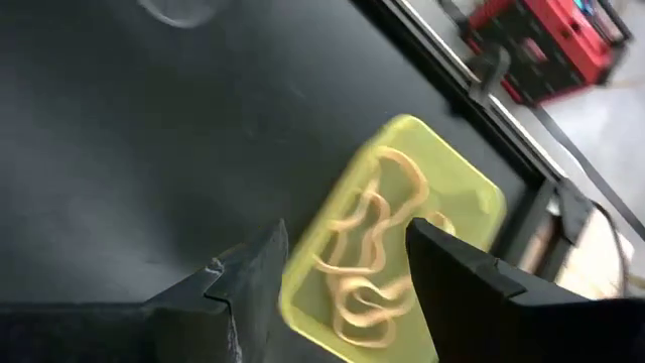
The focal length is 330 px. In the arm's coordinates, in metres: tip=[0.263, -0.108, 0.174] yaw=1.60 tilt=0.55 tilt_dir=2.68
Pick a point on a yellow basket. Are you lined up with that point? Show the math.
Yellow basket: pixel (465, 196)
Where the gripper would land: (274, 227)
Offset right in the picture ≈ 0.178 m
Offset up in the picture ≈ 0.030 m
Picture right, in the arm's axes = (cos(yaw), sin(yaw)) = (cos(1.60), sin(1.60)) = (-0.029, 1.000)
Picture up, in the arm's axes = (-sin(yaw), cos(yaw)) = (-1.000, -0.029)
Move = offset right * picture right + offset up * picture up = 0.178 * (-0.029, 1.000) + 0.030 * (-1.000, -0.029) = (-0.035, 0.177) m
Goal = tip + move = (0.263, -0.108) + (-0.035, 0.177) = (0.228, 0.069) m
Length of the move = sqrt((-0.035)^2 + 0.177^2) = 0.180 m
Lined up (within 0.02 m)? 0.180 >= 0.02, so no
